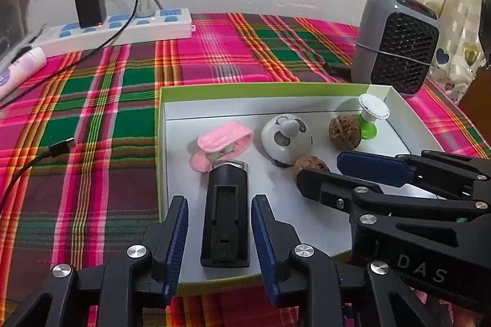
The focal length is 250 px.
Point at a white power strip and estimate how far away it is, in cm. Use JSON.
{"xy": [169, 24], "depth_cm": 32.4}
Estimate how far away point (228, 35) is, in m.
0.360
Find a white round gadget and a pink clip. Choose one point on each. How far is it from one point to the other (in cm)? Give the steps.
White round gadget: pixel (286, 139), depth ≈ 18.1 cm
Pink clip: pixel (226, 141), depth ≈ 16.9 cm
Gap across the image ≈ 4.4 cm
Depth gap = 18.1 - 16.9 = 1.2 cm
Straight-line distance = sqrt(gap across the image^2 + depth gap^2) = sqrt(4.4^2 + 1.2^2) = 4.6 cm
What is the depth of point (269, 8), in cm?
50.5
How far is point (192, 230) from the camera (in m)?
0.147
